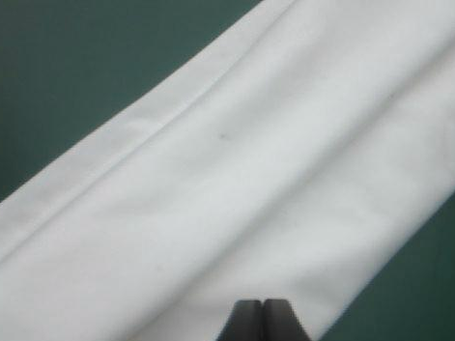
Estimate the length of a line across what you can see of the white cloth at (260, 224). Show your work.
Actual size ~ 13.4 cm
Endpoints: (155, 88), (333, 320)
Size in pixels = sqrt((333 - 155)**2 + (320 - 88)**2) = 292 px
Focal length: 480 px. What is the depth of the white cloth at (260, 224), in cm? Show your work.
Depth = focal length * actual size / size in pixels = 480 * 13.4 / 292 = 22.0 cm
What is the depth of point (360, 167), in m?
0.225
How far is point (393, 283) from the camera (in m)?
0.223
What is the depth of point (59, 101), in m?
0.216
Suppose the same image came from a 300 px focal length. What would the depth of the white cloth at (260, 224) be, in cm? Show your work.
Depth = focal length * actual size / size in pixels = 300 * 13.4 / 292 = 13.8 cm
